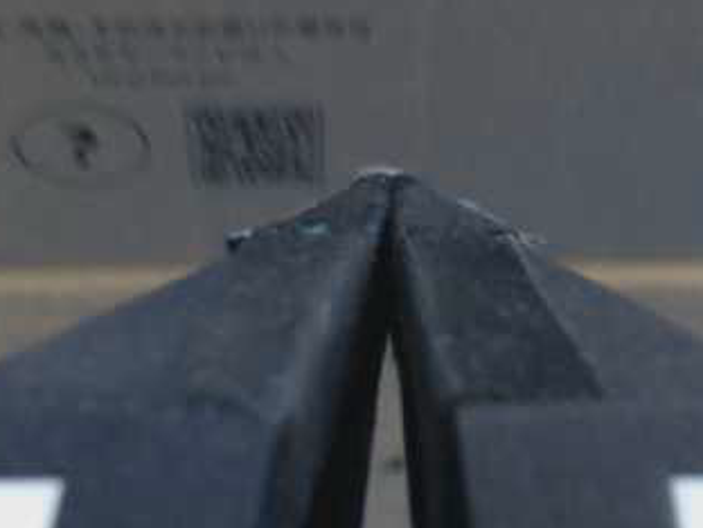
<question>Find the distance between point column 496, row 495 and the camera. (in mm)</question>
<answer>72 mm</answer>
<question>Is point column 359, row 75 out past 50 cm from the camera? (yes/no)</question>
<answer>no</answer>
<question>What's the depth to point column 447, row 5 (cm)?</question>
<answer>20.1 cm</answer>
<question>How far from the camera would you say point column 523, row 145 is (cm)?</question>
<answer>22.6 cm</answer>
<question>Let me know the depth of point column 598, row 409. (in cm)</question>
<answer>7.7 cm</answer>
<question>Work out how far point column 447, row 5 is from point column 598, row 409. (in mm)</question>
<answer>132 mm</answer>
